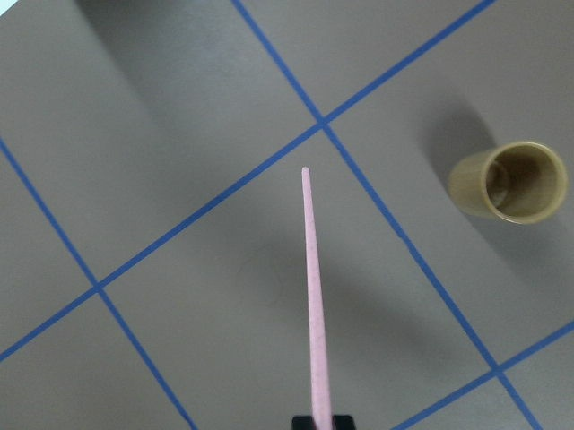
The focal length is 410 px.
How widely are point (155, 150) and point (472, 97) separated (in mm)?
425

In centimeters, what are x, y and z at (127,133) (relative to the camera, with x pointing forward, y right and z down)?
(58.1, -22.5, -11.2)

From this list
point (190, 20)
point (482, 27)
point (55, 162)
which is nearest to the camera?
point (482, 27)

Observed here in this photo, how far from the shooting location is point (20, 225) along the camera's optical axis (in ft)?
2.006

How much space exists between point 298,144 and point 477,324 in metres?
0.333

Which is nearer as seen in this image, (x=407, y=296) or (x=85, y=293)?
(x=407, y=296)

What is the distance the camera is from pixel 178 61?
1.855 feet

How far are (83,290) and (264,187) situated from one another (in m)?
0.307

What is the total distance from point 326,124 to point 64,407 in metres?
0.570

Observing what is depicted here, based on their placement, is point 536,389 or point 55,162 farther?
point 55,162

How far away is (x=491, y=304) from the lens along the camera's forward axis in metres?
0.535

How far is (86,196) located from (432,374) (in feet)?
1.769

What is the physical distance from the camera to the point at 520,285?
0.529 m

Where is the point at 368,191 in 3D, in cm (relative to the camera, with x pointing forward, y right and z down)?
(54.7, 10.5, -3.0)

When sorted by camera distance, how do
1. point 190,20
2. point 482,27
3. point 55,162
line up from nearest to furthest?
point 482,27, point 190,20, point 55,162

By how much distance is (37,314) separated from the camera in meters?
0.618

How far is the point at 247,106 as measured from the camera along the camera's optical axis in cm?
55.8

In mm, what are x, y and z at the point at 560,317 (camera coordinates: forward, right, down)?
(525, 347, 132)

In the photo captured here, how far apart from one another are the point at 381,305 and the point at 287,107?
29.2 cm

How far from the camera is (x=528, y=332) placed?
53.2 centimetres

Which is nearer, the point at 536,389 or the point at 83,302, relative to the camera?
the point at 536,389

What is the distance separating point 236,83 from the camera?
55.8cm

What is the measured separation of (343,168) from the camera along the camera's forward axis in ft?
1.800
